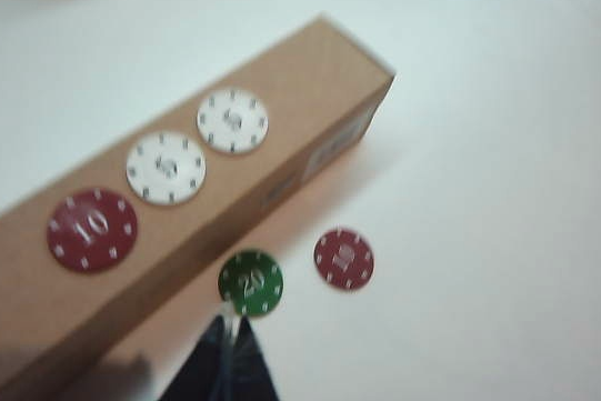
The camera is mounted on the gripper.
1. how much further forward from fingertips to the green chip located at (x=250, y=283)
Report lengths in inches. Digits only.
6.0
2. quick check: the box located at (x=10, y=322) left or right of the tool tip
left
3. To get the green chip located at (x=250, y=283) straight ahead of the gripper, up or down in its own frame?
down
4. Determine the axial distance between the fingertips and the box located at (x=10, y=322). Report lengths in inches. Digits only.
3.1
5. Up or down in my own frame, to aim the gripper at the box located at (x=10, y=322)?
down
